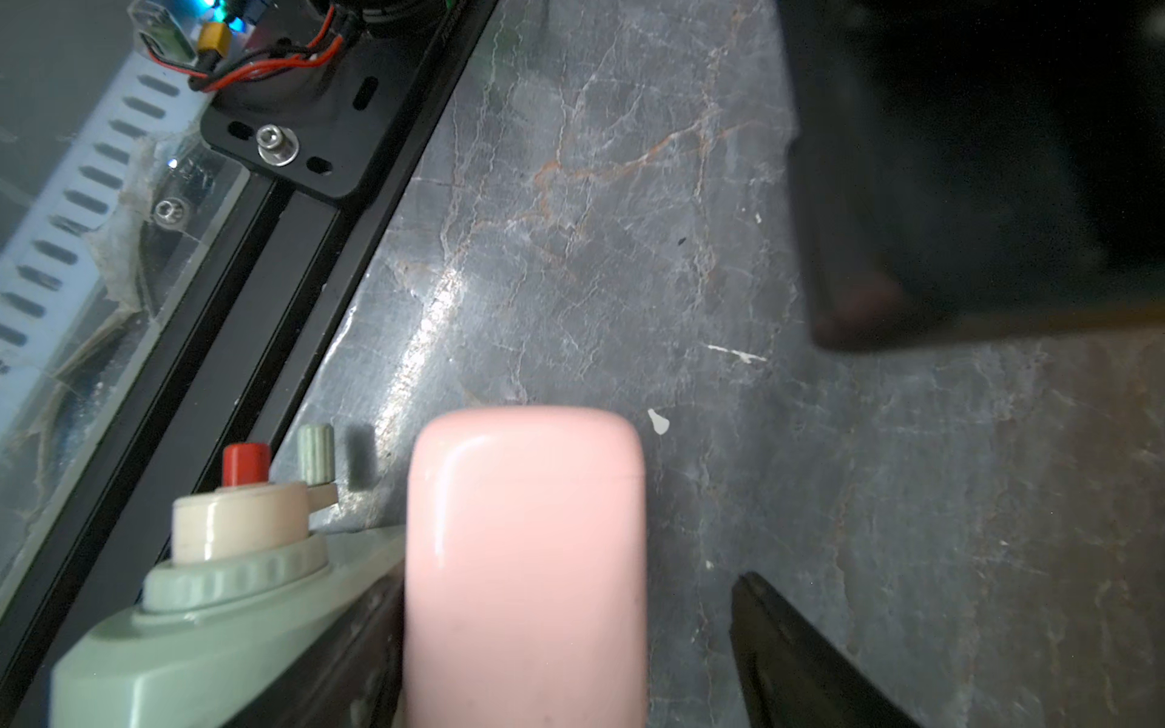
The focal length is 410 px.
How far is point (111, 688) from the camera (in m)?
0.069
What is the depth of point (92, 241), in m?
0.159
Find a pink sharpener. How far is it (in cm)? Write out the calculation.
Pixel: (528, 504)
Opposite edges: (406, 567), (645, 567)
Apparent size = 645 − 406 = 239 px
True size ≈ 5.0 cm
Distance = focal length × true size ÷ apparent size = 410 × 5.0 ÷ 239 = 8.6 cm
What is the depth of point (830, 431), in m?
0.172
